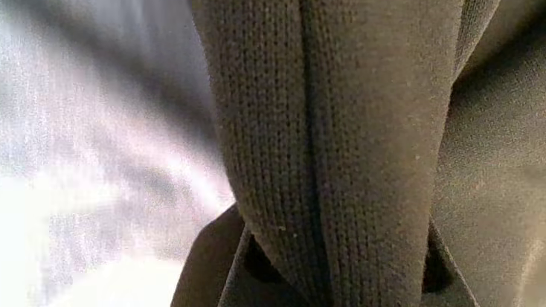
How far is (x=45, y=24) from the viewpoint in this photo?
0.138 m

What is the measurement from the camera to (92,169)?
0.572 ft

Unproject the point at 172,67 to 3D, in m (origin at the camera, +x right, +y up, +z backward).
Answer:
(-0.034, 0.029, -0.164)

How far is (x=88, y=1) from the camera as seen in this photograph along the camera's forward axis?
0.463 ft

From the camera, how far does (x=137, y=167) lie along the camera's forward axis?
0.599 ft

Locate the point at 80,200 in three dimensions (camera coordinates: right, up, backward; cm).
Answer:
(-7.1, -1.7, -17.9)

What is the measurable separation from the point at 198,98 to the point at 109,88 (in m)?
0.031

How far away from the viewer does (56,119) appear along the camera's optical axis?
157mm

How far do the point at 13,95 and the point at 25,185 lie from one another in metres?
0.035

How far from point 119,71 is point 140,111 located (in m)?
0.017

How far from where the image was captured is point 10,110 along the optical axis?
5.85 inches

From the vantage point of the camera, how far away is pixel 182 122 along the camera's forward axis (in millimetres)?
178

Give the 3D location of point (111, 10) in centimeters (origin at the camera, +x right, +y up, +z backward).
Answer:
(-4.8, 4.3, -14.5)

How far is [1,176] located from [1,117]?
0.90 inches

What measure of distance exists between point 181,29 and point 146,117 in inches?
1.34

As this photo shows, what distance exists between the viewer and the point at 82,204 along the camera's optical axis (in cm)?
18.1

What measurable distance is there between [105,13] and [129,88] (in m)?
0.026

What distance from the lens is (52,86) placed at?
0.150m
